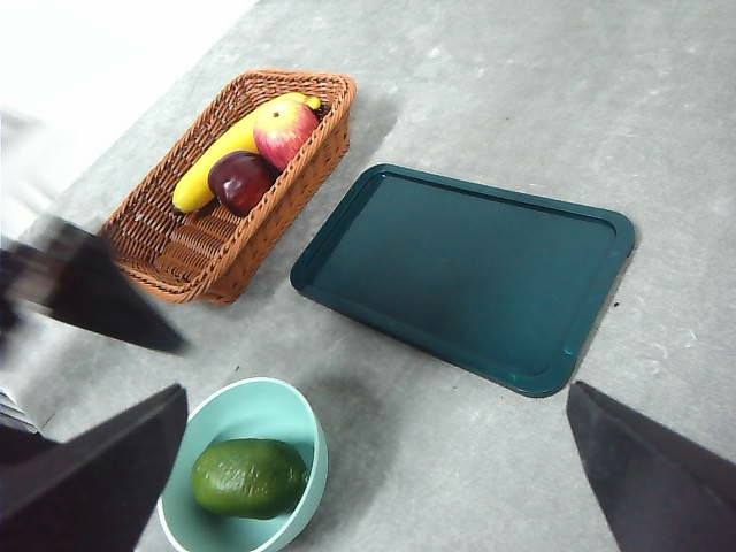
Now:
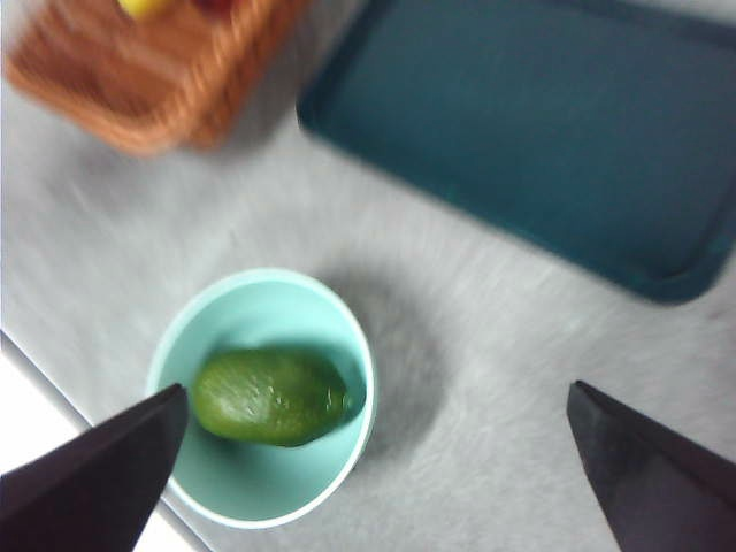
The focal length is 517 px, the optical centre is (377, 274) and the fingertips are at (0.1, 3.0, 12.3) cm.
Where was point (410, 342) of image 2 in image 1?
[360, 437]
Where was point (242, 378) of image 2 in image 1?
[227, 456]
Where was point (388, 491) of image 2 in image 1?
out of view
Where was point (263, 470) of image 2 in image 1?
[238, 541]
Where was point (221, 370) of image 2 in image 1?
[214, 452]
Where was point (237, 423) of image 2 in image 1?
[220, 491]
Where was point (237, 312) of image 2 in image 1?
[231, 413]
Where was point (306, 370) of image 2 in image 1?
[275, 450]
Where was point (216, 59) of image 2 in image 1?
[234, 237]
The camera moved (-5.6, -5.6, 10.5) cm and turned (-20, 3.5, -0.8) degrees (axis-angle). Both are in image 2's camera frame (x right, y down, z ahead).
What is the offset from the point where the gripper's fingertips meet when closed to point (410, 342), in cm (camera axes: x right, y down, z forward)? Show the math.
Same point in image 1: (360, 437)
Lens distortion: small
With the camera's turn undone = (360, 437) rotated by (20, -3.5, 0.8) degrees = (329, 251)
Shift in y = 251 - 342 = -91 px
Pixels from centre = 251 - 274 = -23 px
Depth = (focal length * move down - pixels from centre * move ahead) / shift = (517 * (-5.6) - (-23) * 10.5) / (-91) = (-2895.2 - (-241.5)) / (-91) = -2653.7 / (-91) = 29.2 cm
Right of the camera = (x - centre x) * depth / focal length = (410 - 377) * 29.2 / 517 = 1.9 cm
Down from the camera = (y - centre y) * depth / focal length = (342 - 274) * 29.2 / 517 = 3.8 cm
Offset = (right, down, depth) - fingertips = (1.9, 3.8, 29.2) - (0.1, 3.0, 12.3) = (1.8, 0.8, 16.9) cm
If I closed now, would that point be between the fingertips? no
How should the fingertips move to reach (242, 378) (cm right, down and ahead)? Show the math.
Same point in image 1: (227, 456)
Lens distortion: small
With the camera's turn undone = (227, 456) rotated by (20, -3.5, 0.8) degrees = (200, 268)
Shift in y = 268 - 378 = -110 px
Pixels from centre = 268 - 274 = -6 px
Depth = (focal length * move down - pixels from centre * move ahead) / shift = (517 * (-5.6) - (-6) * 10.5) / (-110) = (-2895.2 - (-63)) / (-110) = -2832.2 / (-110) = 25.7 cm
Right of the camera = (x - centre x) * depth / focal length = (242 - 377) * 25.7 / 517 = -6.7 cm
Down from the camera = (y - centre y) * depth / focal length = (378 - 274) * 25.7 / 517 = 5.2 cm
Offset = (right, down, depth) - fingertips = (-6.7, 5.2, 25.7) - (0.1, 3.0, 12.3) = (-6.8, 2.2, 13.4) cm
If I closed now, would that point be between the fingertips? no
